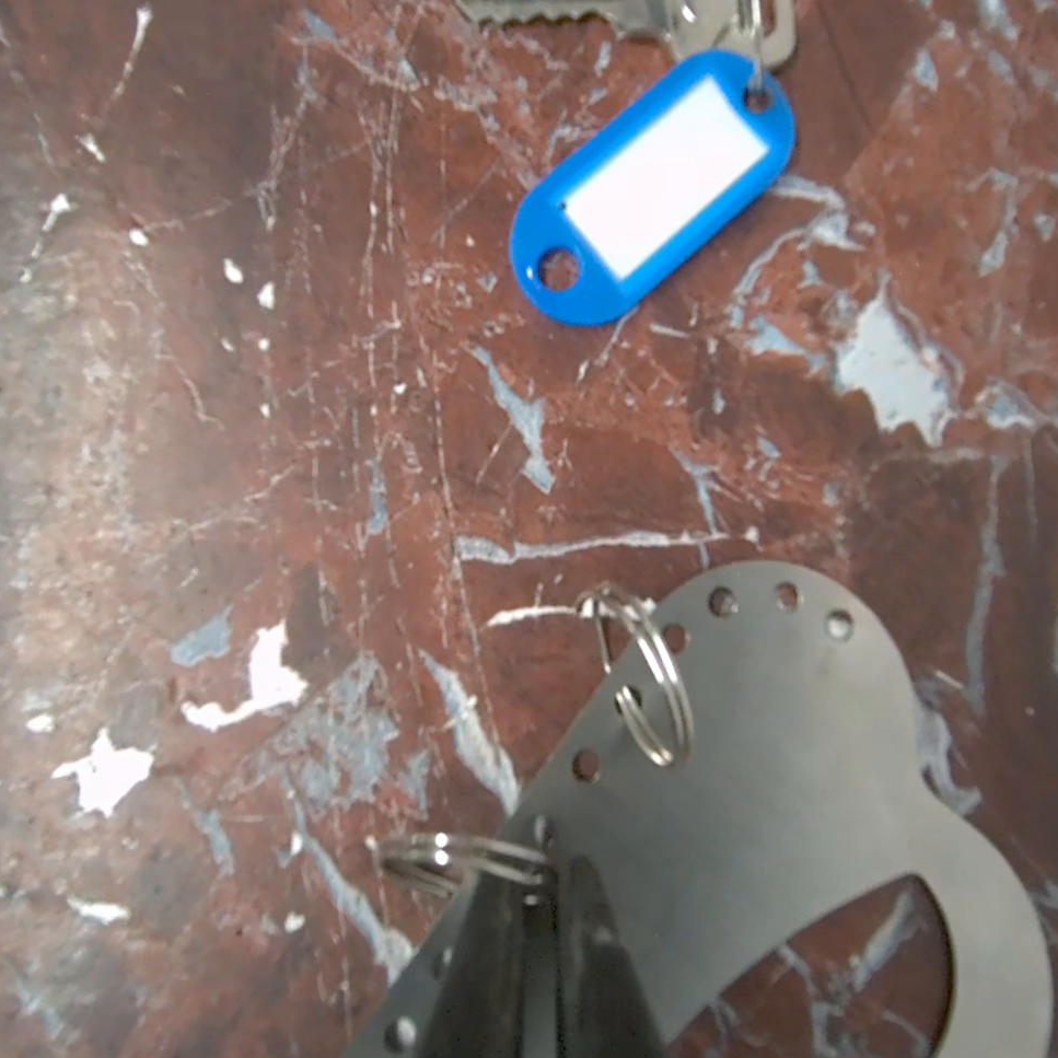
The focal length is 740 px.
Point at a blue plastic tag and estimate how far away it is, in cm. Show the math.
Position in the image: (692, 151)
Edges: (528, 297), (773, 78)
Size in the image = √((773 - 528)² + (297 - 78)²) = 329 px
Real size ≈ 4.9 cm
Depth = focal length · real size / size in the image = 740 · 4.9 / 329 = 11.0 cm
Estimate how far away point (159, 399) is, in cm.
10.6
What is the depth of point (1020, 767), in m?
0.107
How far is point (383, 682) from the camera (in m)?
0.104
